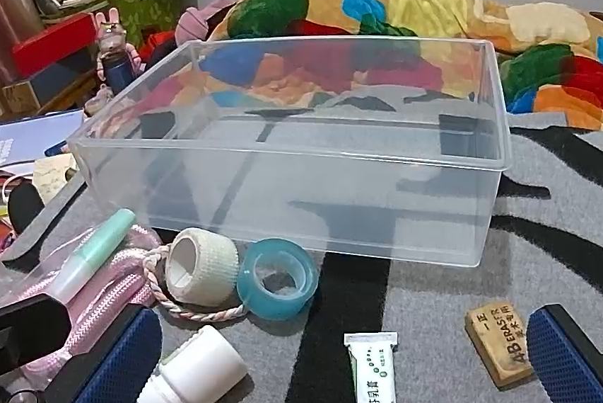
(1) Check whether the width of the blue tape roll seen at (x=273, y=256) is under 0.02 meters. True or false?
Solution: false
(2) farther from camera: the blue tape roll seen at (x=273, y=256) or the tube seen at (x=371, y=352)?
Solution: blue tape roll
(3) Could you tell me how far apart the blue tape roll seen at (x=273, y=256) and the tube seen at (x=371, y=352) really are? (in m)
Solution: 0.071
